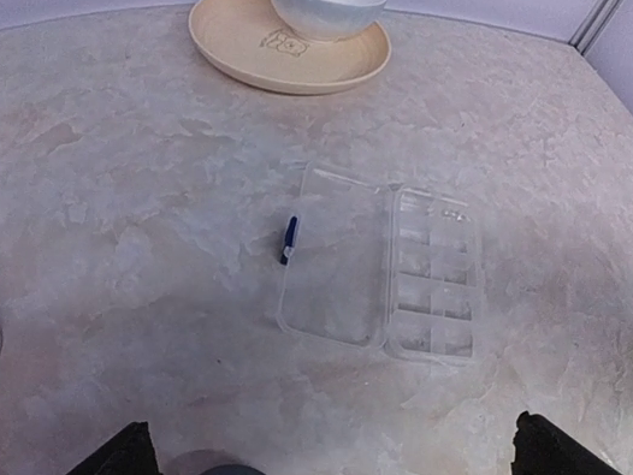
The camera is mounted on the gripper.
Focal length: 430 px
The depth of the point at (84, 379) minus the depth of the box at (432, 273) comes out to -8.5 cm.
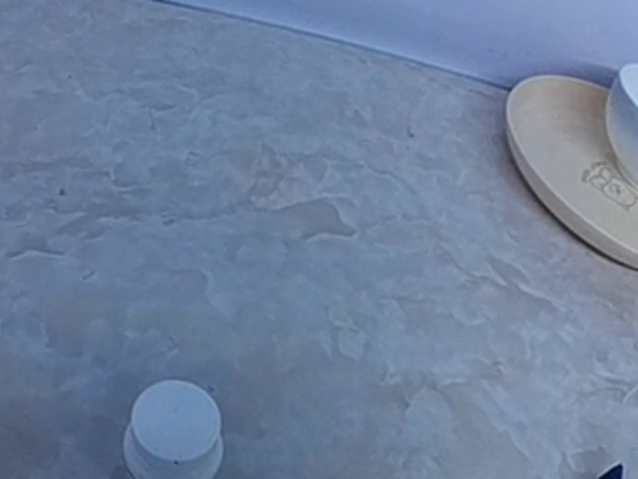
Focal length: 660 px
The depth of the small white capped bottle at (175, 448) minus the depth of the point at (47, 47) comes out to -21.5 cm.
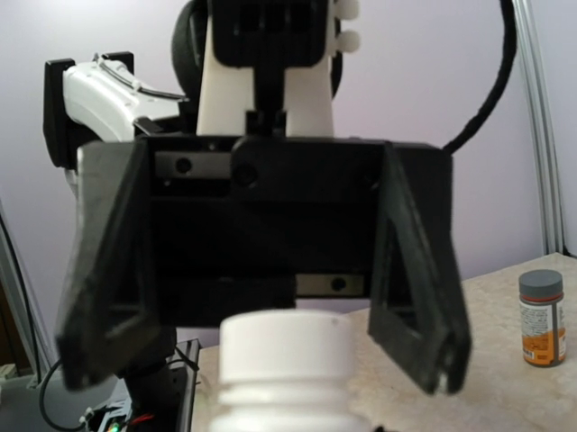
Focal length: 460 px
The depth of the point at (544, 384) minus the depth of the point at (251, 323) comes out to 37.7 cm.
